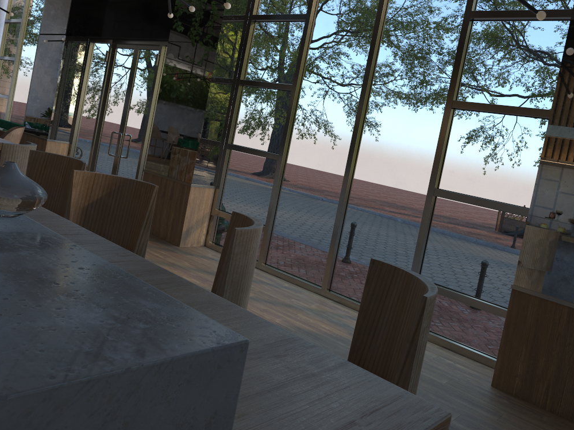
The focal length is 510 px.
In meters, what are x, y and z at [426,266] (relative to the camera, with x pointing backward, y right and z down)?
(-4.64, 1.28, 0.47)

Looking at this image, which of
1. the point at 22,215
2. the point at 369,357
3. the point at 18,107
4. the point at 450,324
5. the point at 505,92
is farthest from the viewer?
the point at 18,107

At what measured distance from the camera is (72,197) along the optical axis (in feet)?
9.25

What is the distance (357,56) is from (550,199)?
2578 mm

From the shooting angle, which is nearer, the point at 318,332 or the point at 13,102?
the point at 318,332

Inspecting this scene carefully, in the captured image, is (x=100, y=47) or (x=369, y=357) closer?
(x=369, y=357)

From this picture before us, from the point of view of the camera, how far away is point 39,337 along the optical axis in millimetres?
614

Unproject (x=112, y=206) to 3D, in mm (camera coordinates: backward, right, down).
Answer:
(-2903, -949, -52)

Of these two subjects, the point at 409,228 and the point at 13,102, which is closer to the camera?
the point at 409,228

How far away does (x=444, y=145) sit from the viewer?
14.7 ft

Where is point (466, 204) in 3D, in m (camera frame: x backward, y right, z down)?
(-4.38, 1.58, -0.09)

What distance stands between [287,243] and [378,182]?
1.36 m

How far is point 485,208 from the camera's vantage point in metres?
4.27

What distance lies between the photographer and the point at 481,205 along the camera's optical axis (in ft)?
13.9

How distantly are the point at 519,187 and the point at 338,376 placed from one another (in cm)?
361

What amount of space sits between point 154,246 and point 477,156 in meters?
3.80

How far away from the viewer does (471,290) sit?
4.35 m

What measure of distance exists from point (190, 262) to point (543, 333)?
3.64 m

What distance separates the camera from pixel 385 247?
4937 millimetres

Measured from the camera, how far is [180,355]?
0.63 m

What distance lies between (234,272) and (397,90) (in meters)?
3.45

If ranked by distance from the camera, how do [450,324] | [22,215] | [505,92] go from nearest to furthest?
[22,215]
[505,92]
[450,324]

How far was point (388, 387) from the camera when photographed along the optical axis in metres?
0.99
